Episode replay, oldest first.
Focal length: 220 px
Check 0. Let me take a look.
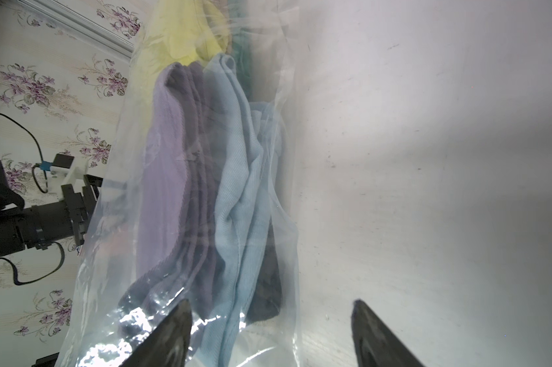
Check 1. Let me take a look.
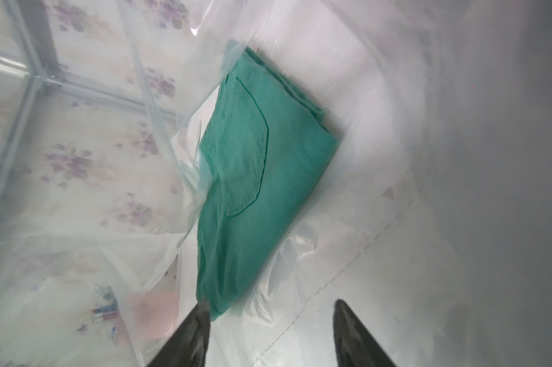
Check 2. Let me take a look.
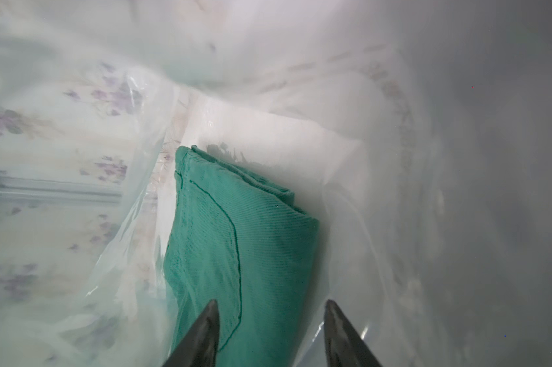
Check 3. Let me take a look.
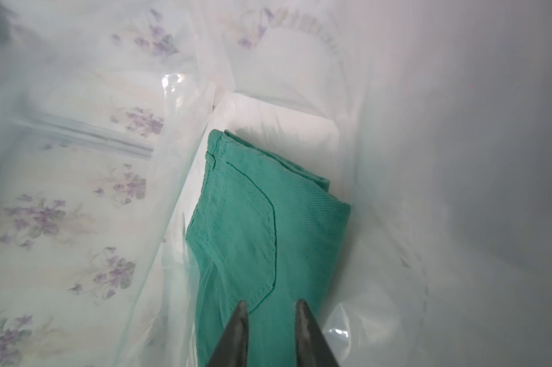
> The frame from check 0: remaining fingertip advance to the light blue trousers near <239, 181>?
110 millimetres
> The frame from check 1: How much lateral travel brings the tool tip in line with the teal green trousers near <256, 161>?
12 millimetres to the left
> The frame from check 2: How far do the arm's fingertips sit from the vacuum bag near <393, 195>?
74 millimetres
